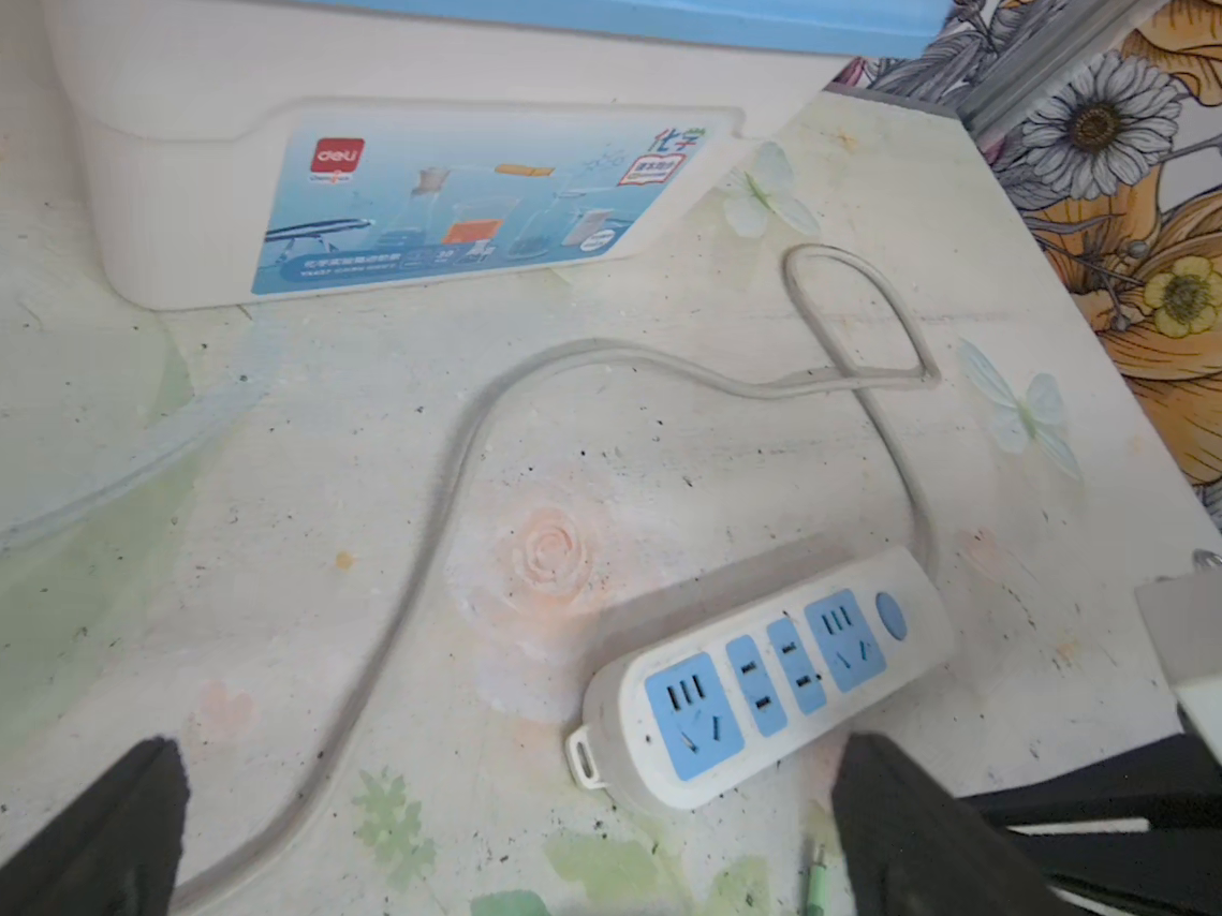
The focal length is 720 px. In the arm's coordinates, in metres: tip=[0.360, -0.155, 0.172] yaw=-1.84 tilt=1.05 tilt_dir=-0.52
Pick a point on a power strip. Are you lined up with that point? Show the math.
Power strip: at (717, 700)
Where the gripper would land if it went straight down: (311, 810)
Error right in the image ≈ 0.142 m
Error up in the image ≈ 0.035 m
Image right, in the arm's axes = (cos(yaw), sin(yaw)) = (cos(-1.84), sin(-1.84)) = (-0.266, -0.964)
Image up, in the arm's axes = (-sin(yaw), cos(yaw)) = (0.964, -0.266)
Move = error right × image right + error up × image up = 0.142 × (-0.266, -0.964) + 0.035 × (0.964, -0.266) = (-0.004, -0.146) m
New position = tip + move = (0.360, -0.155) + (-0.004, -0.146) = (0.356, -0.301) m
Length of the move = √((-0.004)² + (-0.146)²) = 0.146 m
Lined up (within 0.02 m)? 0.146 ≥ 0.02, so no
